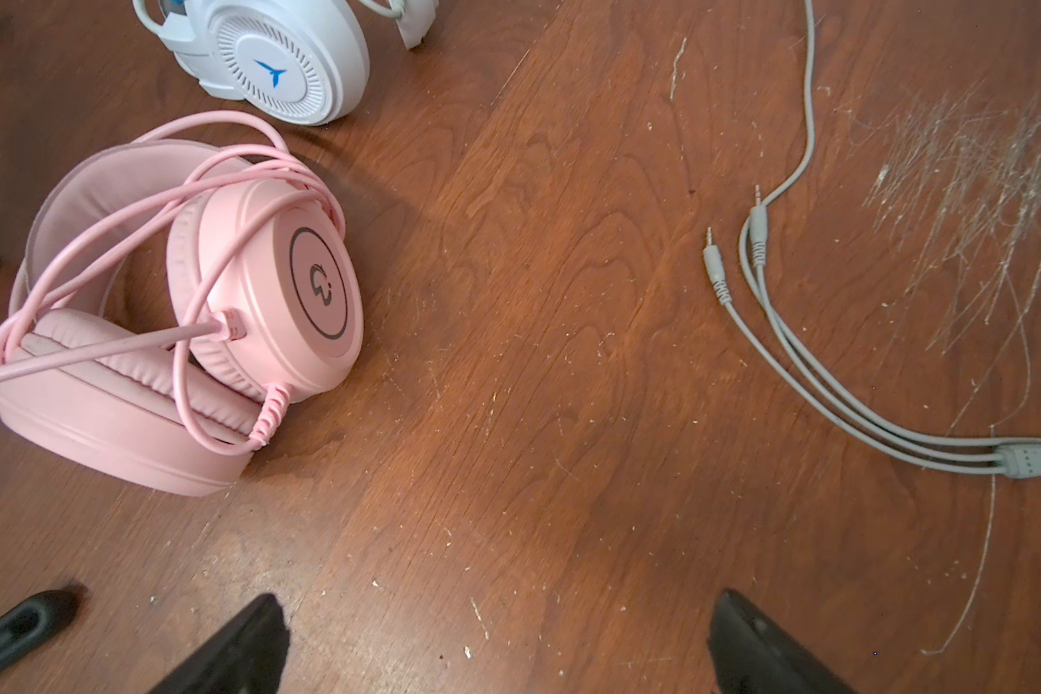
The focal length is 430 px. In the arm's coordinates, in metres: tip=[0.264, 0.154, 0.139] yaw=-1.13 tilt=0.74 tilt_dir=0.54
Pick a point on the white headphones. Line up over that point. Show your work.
White headphones: at (275, 52)
Spot straight below the gripper: (513, 548)
Error right in the picture ≈ -0.128 m
Error up in the picture ≈ 0.254 m
Picture right, in the arm's axes = (cos(yaw), sin(yaw)) = (cos(-1.13), sin(-1.13)) = (0.427, -0.904)
Picture up, in the arm's axes = (-sin(yaw), cos(yaw)) = (0.904, 0.427)
Move = error right × picture right + error up × picture up = -0.128 × (0.427, -0.904) + 0.254 × (0.904, 0.427) = (0.175, 0.224) m
Goal = tip + move = (0.264, 0.154) + (0.175, 0.224) = (0.439, 0.378) m
Distance to move = √(0.175² + 0.224²) = 0.284 m
Already lined up (within 0.02 m)? 0.284 ≥ 0.02, so no
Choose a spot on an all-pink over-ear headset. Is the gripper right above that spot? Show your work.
All-pink over-ear headset: at (106, 397)
Spot straight below the gripper: (513, 548)
Error right in the picture ≈ -0.150 m
Error up in the picture ≈ 0.059 m
Picture right, in the arm's axes = (cos(yaw), sin(yaw)) = (cos(-1.13), sin(-1.13)) = (0.427, -0.904)
Picture up, in the arm's axes = (-sin(yaw), cos(yaw)) = (0.904, 0.427)
Move = error right × picture right + error up × picture up = -0.150 × (0.427, -0.904) + 0.059 × (0.904, 0.427) = (-0.011, 0.161) m
Goal = tip + move = (0.264, 0.154) + (-0.011, 0.161) = (0.253, 0.315) m
Distance to move = √((-0.011)² + 0.161²) = 0.161 m
Lined up (within 0.02 m)? 0.161 ≥ 0.02, so no
